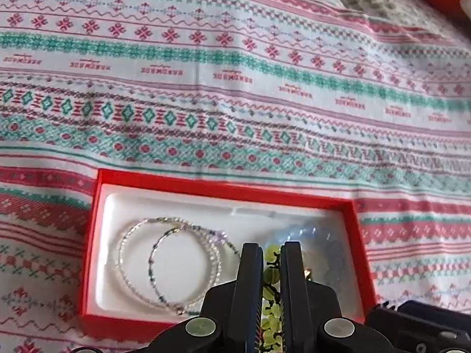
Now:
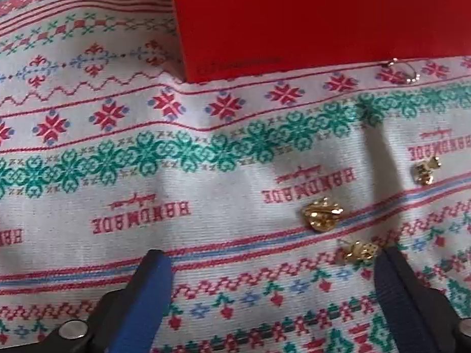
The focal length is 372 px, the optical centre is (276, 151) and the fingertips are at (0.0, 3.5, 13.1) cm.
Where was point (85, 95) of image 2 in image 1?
[12, 328]
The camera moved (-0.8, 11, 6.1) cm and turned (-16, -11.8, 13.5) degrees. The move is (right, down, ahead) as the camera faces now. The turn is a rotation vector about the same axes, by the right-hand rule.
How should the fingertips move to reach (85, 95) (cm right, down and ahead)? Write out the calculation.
In image 1: (12, 328)
Lens distortion: too large to triangulate
Depth ≈ 15.5 cm
Right of the camera ≈ -8.9 cm
Down from the camera ≈ -2.6 cm
Offset = (right, down, depth) - fingertips = (-8.9, -2.6, 15.5) - (0.0, 3.5, 13.1) = (-8.9, -6.1, 2.4) cm
Is that point where the fingertips would close? no
